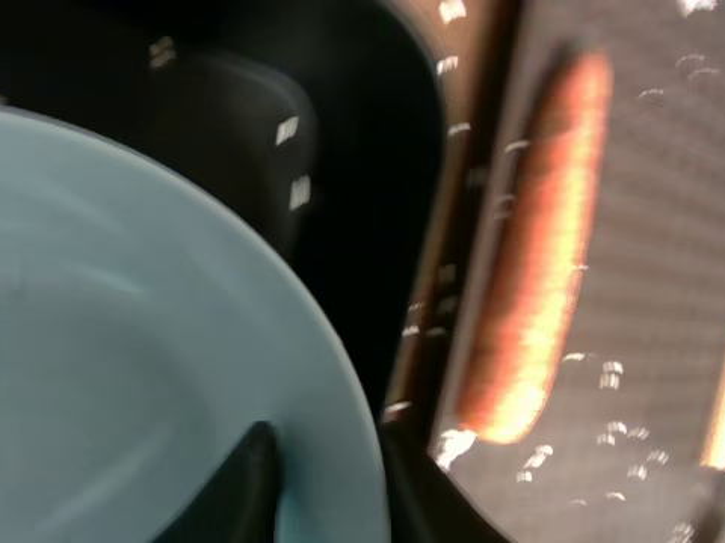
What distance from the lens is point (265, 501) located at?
71mm

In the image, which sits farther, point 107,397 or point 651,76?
point 651,76

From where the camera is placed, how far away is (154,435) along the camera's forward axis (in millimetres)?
103

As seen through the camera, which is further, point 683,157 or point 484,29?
point 683,157

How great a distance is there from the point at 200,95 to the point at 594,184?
15.8cm

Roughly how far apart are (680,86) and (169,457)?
24.9cm

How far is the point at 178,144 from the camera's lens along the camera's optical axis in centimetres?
11.0

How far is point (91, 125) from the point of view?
9.9 cm

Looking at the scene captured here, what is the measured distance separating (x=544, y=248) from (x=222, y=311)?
0.106 m

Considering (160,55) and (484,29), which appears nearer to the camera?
(160,55)

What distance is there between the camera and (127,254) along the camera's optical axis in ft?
0.310

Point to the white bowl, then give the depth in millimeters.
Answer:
(70, 303), 95 millimeters

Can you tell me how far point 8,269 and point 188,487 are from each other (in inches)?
2.29

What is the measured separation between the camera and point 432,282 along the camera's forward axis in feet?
0.534

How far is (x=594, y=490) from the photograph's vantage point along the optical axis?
0.250 meters

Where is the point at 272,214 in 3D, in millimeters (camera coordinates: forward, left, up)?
(126, 23, 15)

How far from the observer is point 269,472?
0.078 metres

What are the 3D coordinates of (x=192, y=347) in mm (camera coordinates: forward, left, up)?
(101, 36, -16)
